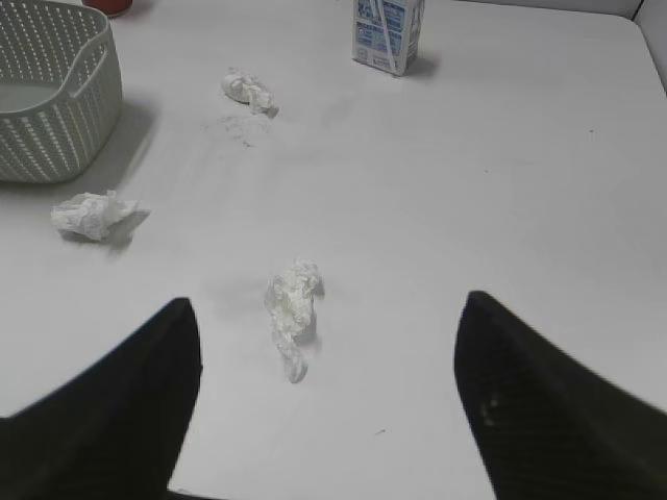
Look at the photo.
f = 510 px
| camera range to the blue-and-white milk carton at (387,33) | 0.50 m |
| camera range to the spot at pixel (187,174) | 0.44 m |
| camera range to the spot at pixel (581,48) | 0.55 m |
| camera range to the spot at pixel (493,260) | 0.39 m |
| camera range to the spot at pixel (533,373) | 0.08 m |
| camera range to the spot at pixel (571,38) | 0.56 m |
